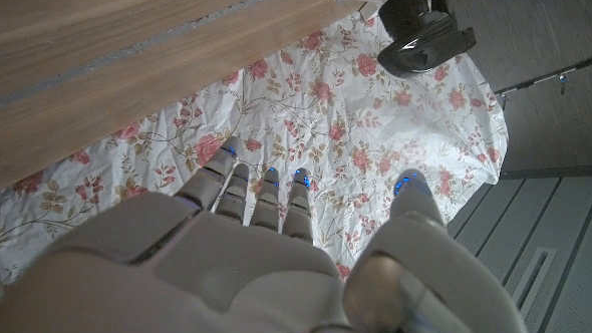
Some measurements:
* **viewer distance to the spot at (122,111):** 443 mm
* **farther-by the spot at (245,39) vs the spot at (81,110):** 134 mm
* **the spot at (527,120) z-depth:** 1715 mm
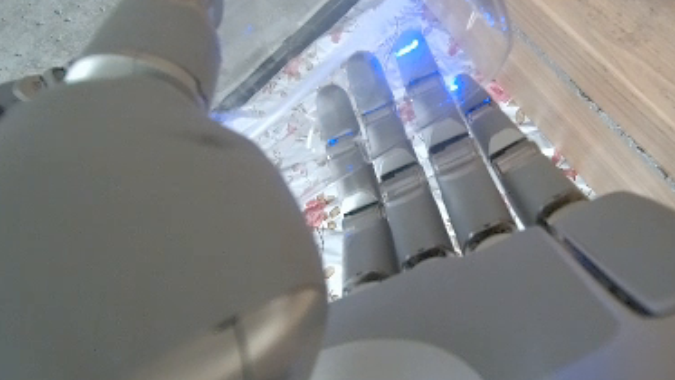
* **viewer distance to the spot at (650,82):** 193 mm
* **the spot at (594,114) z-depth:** 303 mm
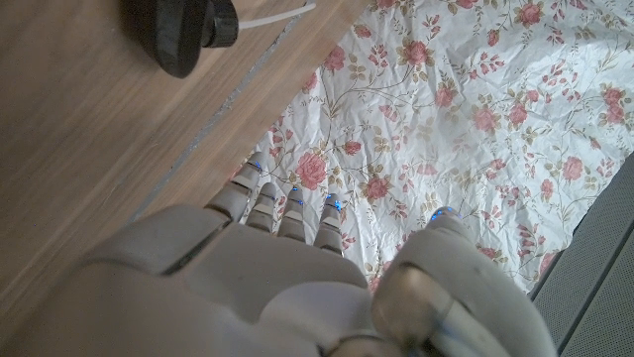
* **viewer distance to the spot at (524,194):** 587 mm
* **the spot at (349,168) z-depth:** 569 mm
